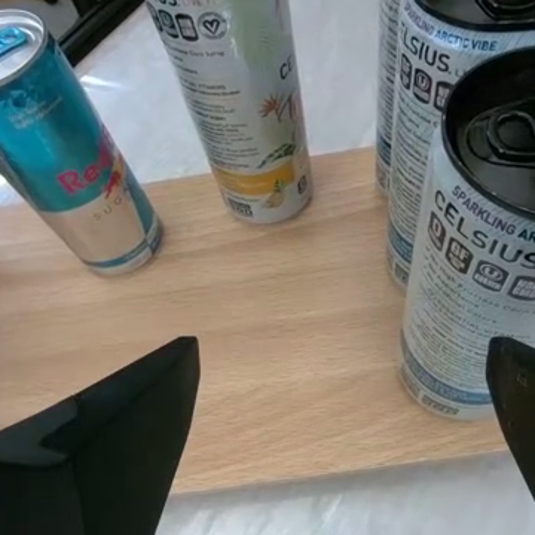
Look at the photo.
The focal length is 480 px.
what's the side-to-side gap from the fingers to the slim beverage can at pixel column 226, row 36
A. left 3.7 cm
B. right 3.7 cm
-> A
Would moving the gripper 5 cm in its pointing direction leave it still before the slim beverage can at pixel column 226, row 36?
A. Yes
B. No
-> A
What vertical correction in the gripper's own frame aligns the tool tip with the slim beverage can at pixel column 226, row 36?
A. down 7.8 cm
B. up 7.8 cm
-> B
